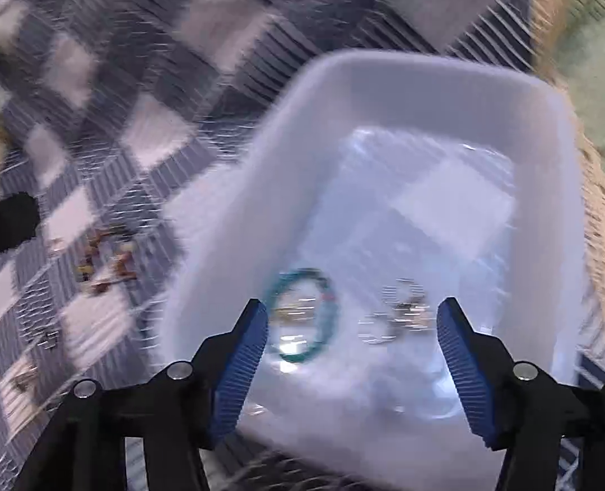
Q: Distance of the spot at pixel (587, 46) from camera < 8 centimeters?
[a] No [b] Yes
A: a
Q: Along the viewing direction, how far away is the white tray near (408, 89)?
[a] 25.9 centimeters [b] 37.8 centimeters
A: a
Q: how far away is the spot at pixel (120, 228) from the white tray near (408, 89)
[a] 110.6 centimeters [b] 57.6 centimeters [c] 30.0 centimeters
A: c
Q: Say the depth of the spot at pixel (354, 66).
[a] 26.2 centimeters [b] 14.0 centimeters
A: a
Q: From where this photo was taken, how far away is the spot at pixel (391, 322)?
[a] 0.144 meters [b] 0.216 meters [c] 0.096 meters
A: b
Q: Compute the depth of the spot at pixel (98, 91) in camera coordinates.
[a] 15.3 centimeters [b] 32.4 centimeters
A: b
